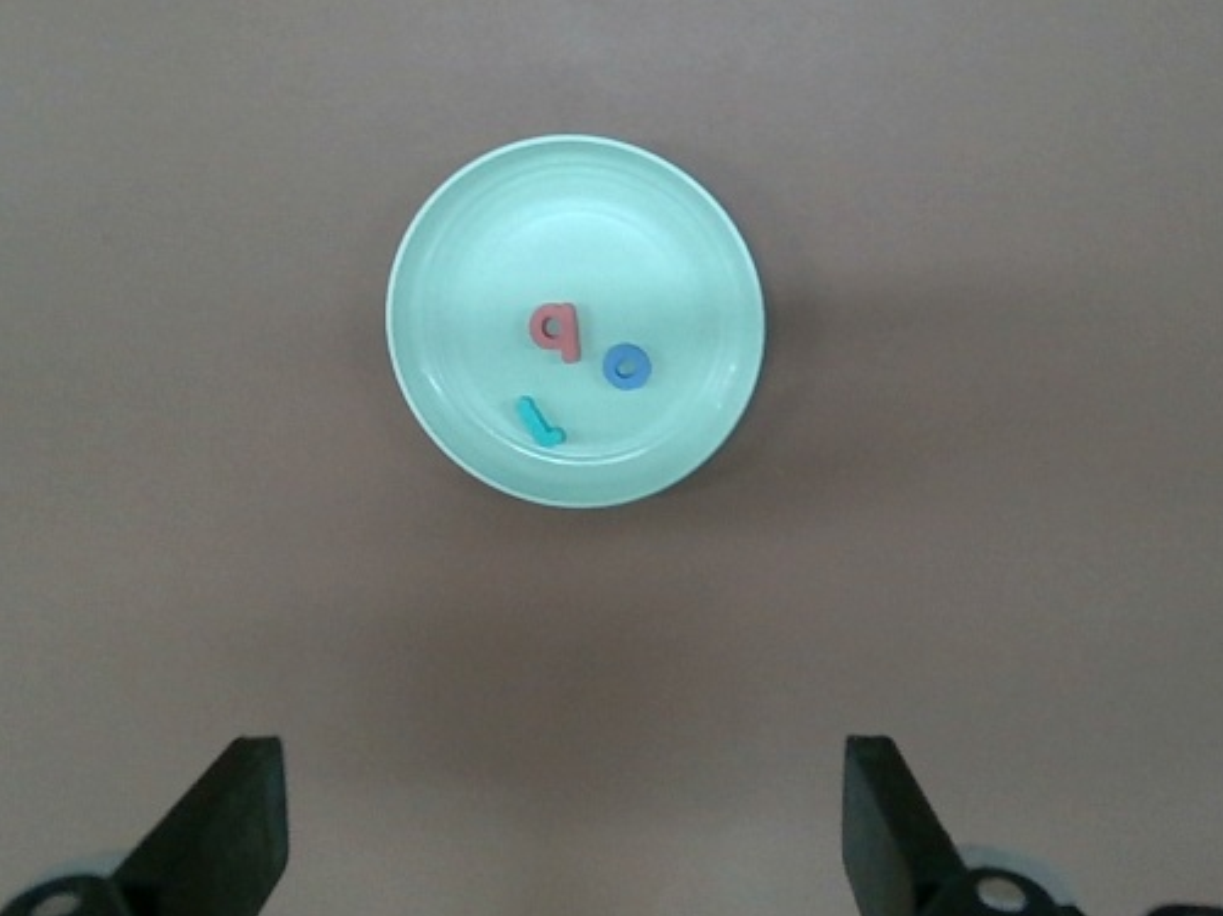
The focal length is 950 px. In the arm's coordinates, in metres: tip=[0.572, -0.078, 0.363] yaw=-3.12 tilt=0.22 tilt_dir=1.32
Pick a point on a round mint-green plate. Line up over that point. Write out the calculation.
Round mint-green plate: at (589, 223)
Spot straight below the gripper: (647, 316)
Offset right in the picture: about -0.030 m
Offset up in the picture: about 0.050 m
Picture right, in the arm's axes = (cos(yaw), sin(yaw)) = (cos(-3.12), sin(-3.12)) = (-1.000, -0.022)
Picture up, in the arm's axes = (-sin(yaw), cos(yaw)) = (0.022, -1.000)
Move = offset right * picture right + offset up * picture up = -0.030 * (-1.000, -0.022) + 0.050 * (0.022, -1.000) = (0.031, -0.049) m
Target = tip + move = (0.572, -0.078) + (0.031, -0.049) = (0.603, -0.127) m
Distance to move = sqrt(0.031^2 + (-0.049)^2) = 0.058 m
Lined up already (within 0.02 m)? 0.058 >= 0.02, so no
